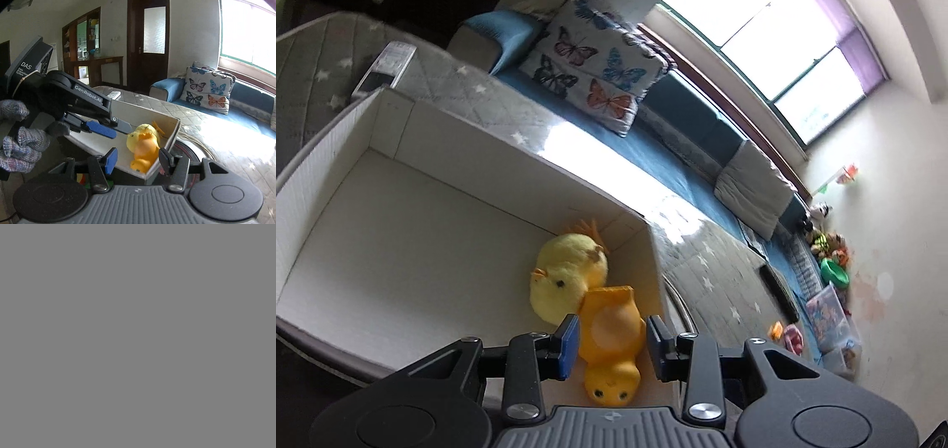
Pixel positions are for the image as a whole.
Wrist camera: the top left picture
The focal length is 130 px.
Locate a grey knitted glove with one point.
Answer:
(20, 138)

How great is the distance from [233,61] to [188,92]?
1291 millimetres

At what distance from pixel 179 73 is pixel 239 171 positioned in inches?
66.74

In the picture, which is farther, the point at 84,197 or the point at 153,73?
the point at 153,73

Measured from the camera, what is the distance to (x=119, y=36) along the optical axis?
7.089 ft

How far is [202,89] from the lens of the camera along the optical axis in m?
1.340

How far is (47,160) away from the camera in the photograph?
0.262m

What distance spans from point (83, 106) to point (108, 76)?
2.837 m

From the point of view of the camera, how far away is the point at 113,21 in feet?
6.774

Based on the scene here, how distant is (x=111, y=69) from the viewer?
261.3cm

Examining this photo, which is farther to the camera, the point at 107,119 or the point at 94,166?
the point at 107,119

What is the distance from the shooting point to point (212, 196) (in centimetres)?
4.5

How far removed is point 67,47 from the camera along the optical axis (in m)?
3.480

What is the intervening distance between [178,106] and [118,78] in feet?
7.609

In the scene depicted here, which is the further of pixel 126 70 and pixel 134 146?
pixel 126 70

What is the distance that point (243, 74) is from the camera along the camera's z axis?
4.978ft

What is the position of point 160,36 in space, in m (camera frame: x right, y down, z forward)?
(0.421, -1.561, 2.032)

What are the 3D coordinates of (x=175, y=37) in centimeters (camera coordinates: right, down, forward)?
(56.9, -125.7, 160.5)
